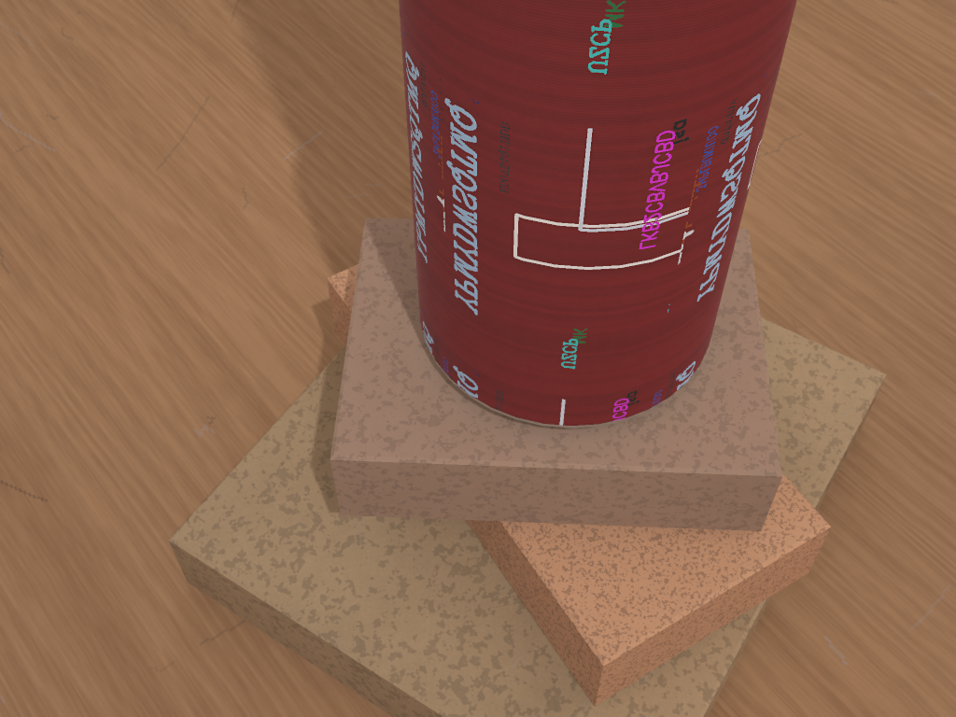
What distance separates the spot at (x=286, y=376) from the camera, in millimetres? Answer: 345 mm.
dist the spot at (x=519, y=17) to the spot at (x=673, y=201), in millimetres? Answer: 45 mm.
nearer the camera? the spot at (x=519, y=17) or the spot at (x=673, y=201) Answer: The spot at (x=519, y=17).
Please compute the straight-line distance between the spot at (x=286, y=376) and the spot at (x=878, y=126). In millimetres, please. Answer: 231 mm.
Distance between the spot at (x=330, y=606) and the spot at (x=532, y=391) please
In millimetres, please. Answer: 81 mm.
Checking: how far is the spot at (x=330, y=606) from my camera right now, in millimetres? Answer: 272 mm.
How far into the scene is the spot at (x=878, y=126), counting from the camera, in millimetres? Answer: 412 mm.
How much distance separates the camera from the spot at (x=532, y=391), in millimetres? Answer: 231 mm.
